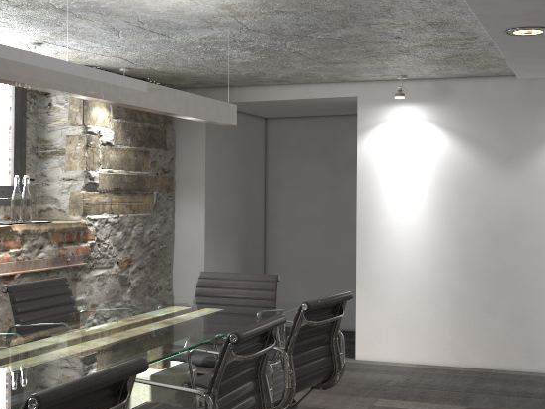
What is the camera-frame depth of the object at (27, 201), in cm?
553.8
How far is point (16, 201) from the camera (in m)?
5.413
